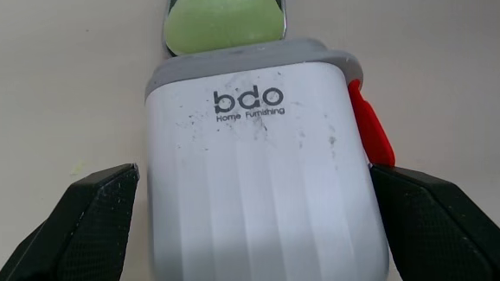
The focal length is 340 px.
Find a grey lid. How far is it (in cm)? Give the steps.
Location: (287, 52)
Edge pixels: (154, 73), (355, 59)
Span in the image = √((355 - 154)² + (73 - 59)²) = 201 px
Physical span ≈ 6.4 cm
Distance from the camera = focal length × physical span / span in the image = 340 × 6.4 / 201 = 10.8 cm
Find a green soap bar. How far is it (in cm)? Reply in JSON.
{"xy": [226, 9], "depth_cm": 12.7}
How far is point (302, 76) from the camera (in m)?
0.10
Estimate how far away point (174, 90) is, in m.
0.10
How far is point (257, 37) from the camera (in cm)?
12.9
